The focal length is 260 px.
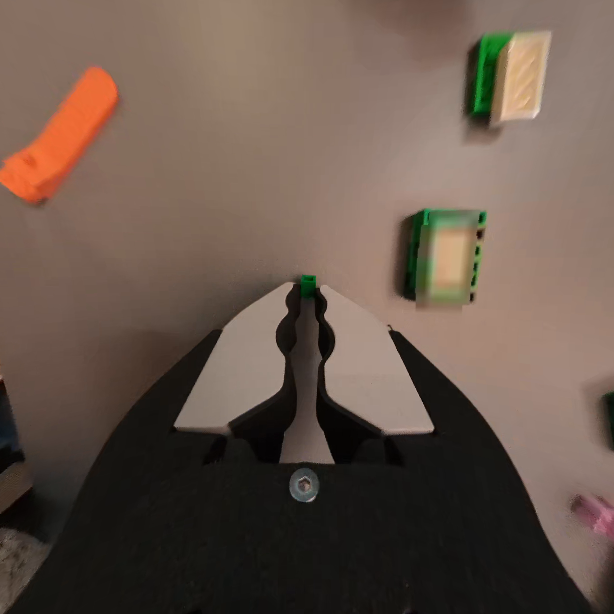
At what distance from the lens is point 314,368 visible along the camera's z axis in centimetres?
16.0

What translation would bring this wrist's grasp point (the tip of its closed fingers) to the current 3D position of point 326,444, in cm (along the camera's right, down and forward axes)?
(1.2, 10.1, 2.8)

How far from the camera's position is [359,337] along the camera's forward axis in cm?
9.2

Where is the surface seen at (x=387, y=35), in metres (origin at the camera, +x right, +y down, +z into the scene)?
(0.040, -0.134, 0.128)

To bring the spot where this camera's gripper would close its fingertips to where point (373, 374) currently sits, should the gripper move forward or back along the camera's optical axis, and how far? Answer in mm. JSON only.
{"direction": "back", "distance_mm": 66}

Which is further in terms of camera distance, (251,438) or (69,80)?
(69,80)

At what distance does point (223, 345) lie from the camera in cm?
8.8

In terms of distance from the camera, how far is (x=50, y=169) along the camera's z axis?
0.125 meters

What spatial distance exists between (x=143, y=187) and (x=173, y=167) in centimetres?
1.9

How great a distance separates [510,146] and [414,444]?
16.6cm

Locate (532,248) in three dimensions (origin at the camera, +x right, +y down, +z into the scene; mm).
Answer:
(132, -34, 151)

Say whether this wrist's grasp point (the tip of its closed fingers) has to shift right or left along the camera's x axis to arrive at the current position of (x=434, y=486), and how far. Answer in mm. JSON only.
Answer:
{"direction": "right", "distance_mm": 24}

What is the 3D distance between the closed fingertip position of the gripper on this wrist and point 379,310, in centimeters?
4.6

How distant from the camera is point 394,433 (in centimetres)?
6.2

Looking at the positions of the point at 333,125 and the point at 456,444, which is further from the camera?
the point at 333,125

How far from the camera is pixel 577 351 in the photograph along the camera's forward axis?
164mm

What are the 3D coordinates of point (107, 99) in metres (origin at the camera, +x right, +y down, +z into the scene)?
(-0.095, -0.099, 0.123)

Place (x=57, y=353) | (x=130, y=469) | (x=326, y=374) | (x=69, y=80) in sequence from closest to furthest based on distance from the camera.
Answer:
(x=130, y=469)
(x=326, y=374)
(x=69, y=80)
(x=57, y=353)

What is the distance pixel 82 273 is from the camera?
0.143 metres

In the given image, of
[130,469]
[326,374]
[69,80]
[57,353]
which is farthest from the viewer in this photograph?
[57,353]

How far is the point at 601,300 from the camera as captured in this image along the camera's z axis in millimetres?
158

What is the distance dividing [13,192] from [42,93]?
1.99 inches

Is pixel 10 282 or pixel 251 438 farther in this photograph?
pixel 10 282

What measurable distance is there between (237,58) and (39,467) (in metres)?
0.265

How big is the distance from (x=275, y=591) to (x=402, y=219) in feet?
0.499

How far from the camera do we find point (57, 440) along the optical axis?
161 mm

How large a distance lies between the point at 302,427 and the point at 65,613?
140 millimetres
